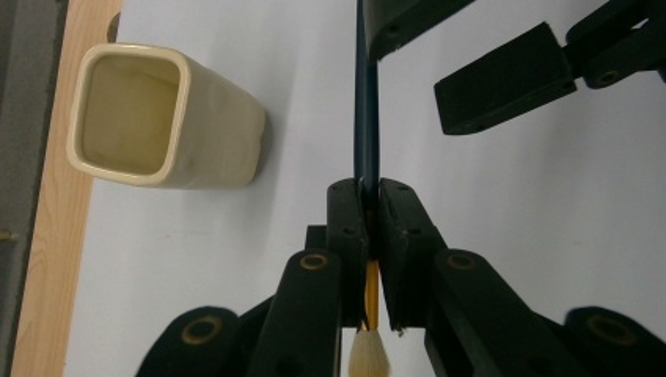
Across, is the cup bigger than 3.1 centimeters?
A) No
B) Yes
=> B
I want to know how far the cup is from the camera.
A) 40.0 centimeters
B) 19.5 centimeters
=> B
